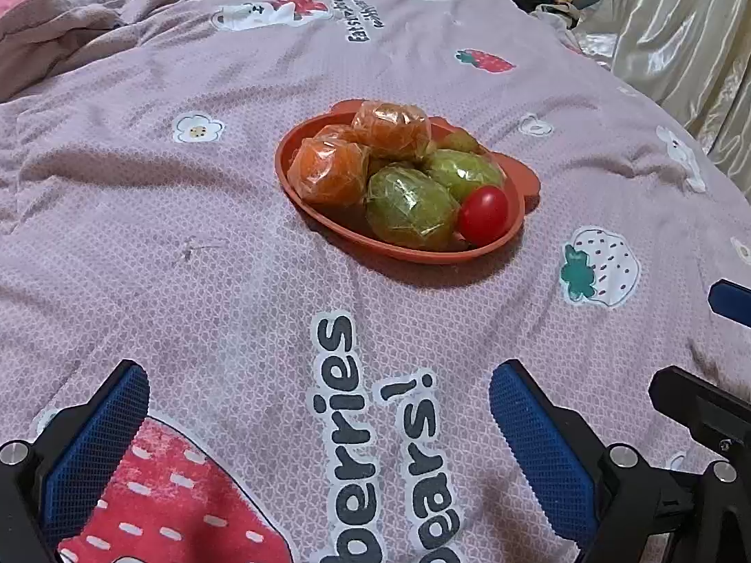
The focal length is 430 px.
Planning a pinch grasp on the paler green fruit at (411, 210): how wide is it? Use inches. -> Roughly 1.9 inches
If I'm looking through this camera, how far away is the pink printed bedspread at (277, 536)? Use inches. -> Roughly 5.2 inches
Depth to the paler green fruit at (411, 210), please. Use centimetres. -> Roughly 20.8 centimetres
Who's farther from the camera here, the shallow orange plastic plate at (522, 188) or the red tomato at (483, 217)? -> The shallow orange plastic plate
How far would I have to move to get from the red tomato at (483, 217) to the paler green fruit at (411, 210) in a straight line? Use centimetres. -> Roughly 3.9 centimetres
